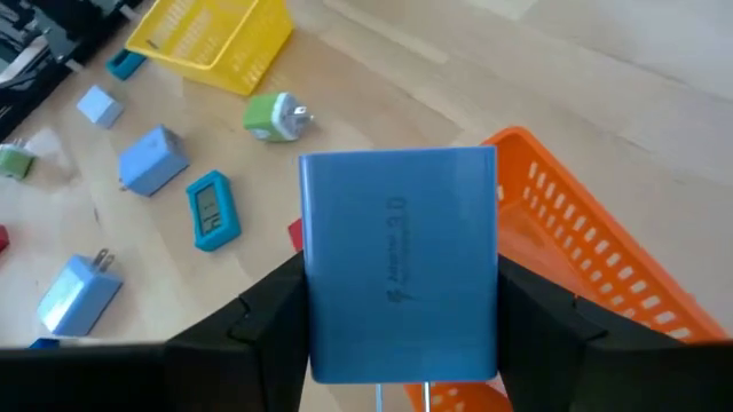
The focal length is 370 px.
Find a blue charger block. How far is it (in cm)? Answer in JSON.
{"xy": [399, 275], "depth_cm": 8.1}
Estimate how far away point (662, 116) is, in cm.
21.4
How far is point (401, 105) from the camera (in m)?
0.29
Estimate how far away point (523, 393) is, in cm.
7.9
